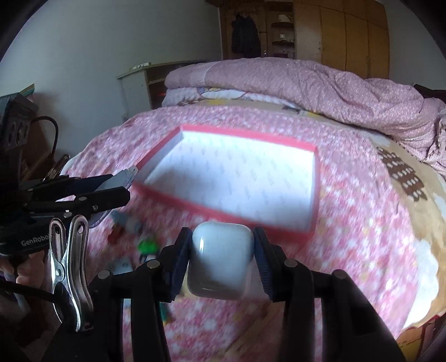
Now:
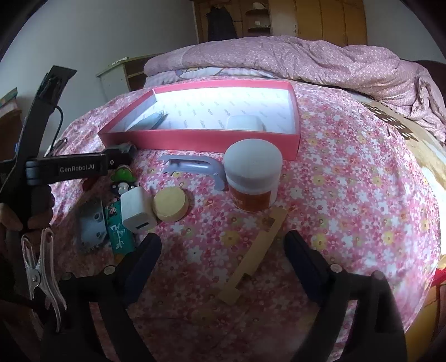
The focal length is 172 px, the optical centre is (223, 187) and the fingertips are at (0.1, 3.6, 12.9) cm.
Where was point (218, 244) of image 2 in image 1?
[228, 319]
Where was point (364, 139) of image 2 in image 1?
[369, 230]
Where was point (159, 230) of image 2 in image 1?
[184, 304]
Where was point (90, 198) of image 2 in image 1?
[118, 257]
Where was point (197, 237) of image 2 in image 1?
[213, 313]
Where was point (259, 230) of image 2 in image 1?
[257, 316]
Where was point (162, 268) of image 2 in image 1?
[186, 330]
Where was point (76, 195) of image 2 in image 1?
[101, 243]
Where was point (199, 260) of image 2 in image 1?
[214, 328]
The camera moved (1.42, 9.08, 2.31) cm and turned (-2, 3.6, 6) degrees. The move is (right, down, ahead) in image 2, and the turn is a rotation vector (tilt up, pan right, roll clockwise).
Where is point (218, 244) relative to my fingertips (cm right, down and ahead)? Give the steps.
In image 1: (228, 319)
Lens distortion: too large to triangulate
Depth by eye ≈ 12.2 cm
Right of the camera ≈ -0.4 cm
Down from the camera ≈ 4.2 cm
Offset = (right, down, depth) - fingertips = (-0.4, 4.2, 12.2) - (0.1, 3.6, 12.9) = (-0.5, 0.6, -0.7) cm
Would the fingertips close on that exact spot? yes
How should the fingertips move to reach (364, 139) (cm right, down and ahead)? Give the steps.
In image 1: (369, 230)
Lens distortion: too large to triangulate
Depth by eye ≈ 15.4 cm
Right of the camera ≈ 17.6 cm
Down from the camera ≈ -5.9 cm
Offset = (right, down, depth) - fingertips = (17.6, -5.9, 15.4) - (0.1, 3.6, 12.9) = (17.5, -9.5, 2.5) cm
Would the fingertips close on that exact spot? no
